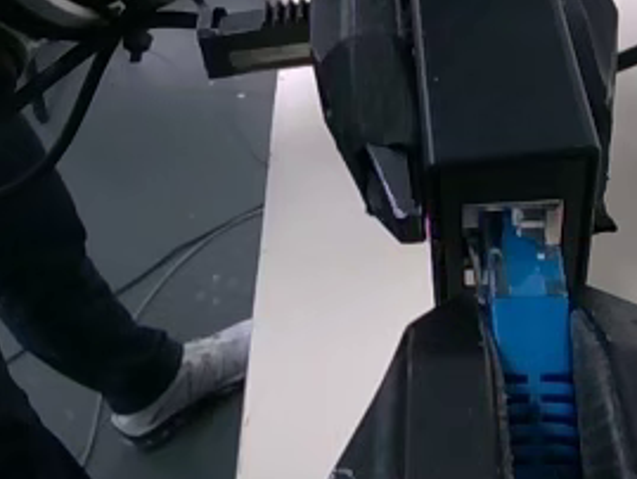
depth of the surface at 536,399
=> 83 millimeters
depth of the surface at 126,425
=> 1272 millimeters
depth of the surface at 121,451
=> 1314 millimeters
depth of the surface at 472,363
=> 77 millimeters
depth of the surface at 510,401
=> 84 millimeters
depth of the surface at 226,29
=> 185 millimeters
